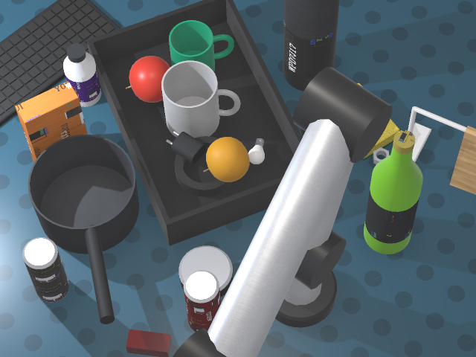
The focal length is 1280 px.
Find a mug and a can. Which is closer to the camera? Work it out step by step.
Mug: at (190, 91), depth ~ 218.1 cm
Can: at (45, 269), depth ~ 191.4 cm
Depths: 191.4 < 218.1
Closer: can
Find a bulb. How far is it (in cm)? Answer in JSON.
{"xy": [257, 152], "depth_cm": 211.0}
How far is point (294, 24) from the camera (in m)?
2.04
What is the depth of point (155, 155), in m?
2.14
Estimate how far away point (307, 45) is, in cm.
208.0
